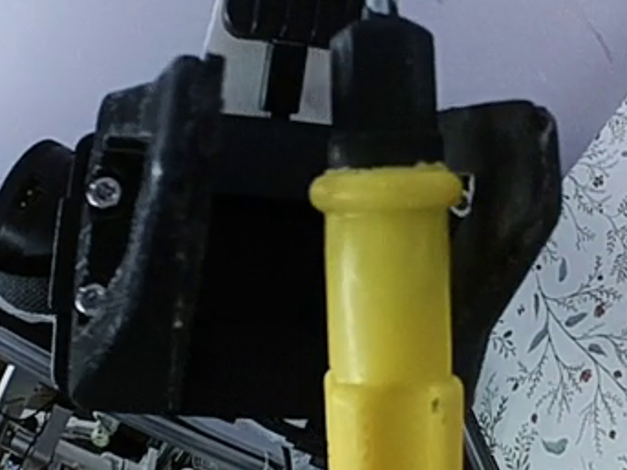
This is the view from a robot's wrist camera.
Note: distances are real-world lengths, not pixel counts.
From the point at column 571, row 17 to the point at column 229, row 308 it is sixty centimetres.
The point at column 52, row 17 appears at a camera distance of fifty-six centimetres.
Looking through the camera, the point at column 128, row 150 is about twelve centimetres away.
Looking at the point at column 571, row 17 and the point at column 578, row 397, the camera sits closer to the point at column 578, row 397.
The distance between the lens and the point at column 234, row 187 is fourteen centimetres.
Of the point at column 229, row 308 and the point at column 331, row 229, the one in front from the camera's view is the point at column 331, row 229.
